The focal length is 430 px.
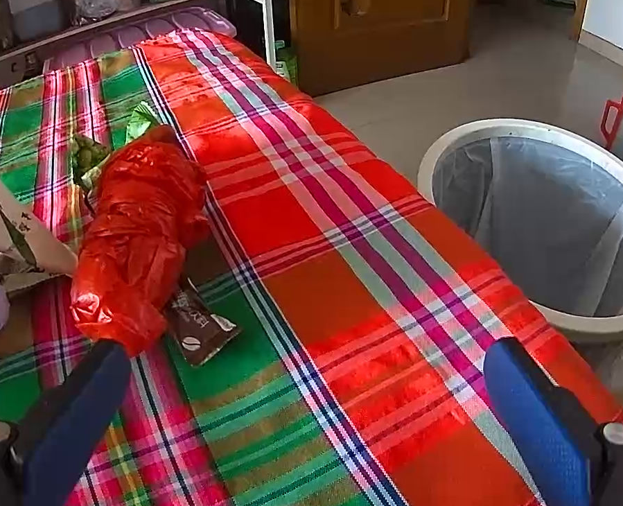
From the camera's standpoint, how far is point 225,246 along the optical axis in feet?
0.708

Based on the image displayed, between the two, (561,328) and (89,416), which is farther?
(561,328)

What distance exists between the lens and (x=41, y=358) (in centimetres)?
16.9

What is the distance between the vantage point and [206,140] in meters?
0.280

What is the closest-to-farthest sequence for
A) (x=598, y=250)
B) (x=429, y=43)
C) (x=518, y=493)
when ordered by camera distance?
(x=518, y=493) → (x=598, y=250) → (x=429, y=43)

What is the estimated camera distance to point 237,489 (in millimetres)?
136

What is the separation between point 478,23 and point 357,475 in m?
2.451

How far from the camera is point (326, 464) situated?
0.467 feet

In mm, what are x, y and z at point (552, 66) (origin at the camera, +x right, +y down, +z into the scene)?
(1154, -856, 1647)

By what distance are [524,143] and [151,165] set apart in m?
0.358

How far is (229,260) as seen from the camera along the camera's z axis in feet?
0.688

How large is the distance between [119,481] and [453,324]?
0.506ft

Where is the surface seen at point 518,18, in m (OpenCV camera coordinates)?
(1.328, -1.457, 2.176)

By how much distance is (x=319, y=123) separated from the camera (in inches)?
11.65

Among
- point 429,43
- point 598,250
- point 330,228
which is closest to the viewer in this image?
point 330,228

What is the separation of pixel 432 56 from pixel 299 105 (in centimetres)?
139.2

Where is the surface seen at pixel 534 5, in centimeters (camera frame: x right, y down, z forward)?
(168.0, -179.3, 245.8)

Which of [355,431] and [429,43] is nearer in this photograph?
[355,431]

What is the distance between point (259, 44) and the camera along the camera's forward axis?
3.817 ft

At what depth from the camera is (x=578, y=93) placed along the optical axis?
1.476 m

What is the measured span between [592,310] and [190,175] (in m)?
0.397

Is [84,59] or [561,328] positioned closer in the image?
[561,328]

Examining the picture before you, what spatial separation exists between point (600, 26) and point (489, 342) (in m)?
2.606
